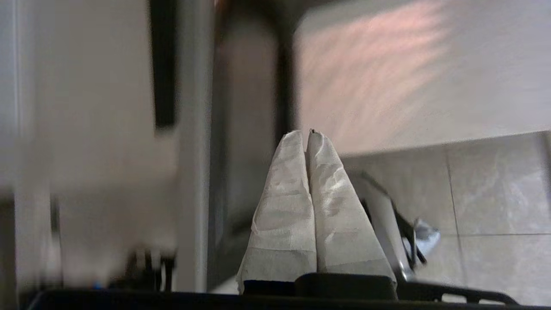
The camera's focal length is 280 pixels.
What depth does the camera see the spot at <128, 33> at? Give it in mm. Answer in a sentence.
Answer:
From the viewpoint of this photo, the spot at <128, 33> is 703 mm away.
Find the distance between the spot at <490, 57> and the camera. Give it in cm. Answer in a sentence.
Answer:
The estimated depth of the spot at <490, 57> from the camera is 40.2 cm.
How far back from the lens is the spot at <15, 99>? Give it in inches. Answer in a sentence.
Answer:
The camera is separated from the spot at <15, 99> by 32.7 in.
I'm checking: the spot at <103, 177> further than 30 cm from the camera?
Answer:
yep
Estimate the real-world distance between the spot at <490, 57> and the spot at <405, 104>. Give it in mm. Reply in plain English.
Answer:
Straight-line distance, the spot at <490, 57> to the spot at <405, 104>: 130 mm.
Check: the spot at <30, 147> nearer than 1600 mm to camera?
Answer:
yep
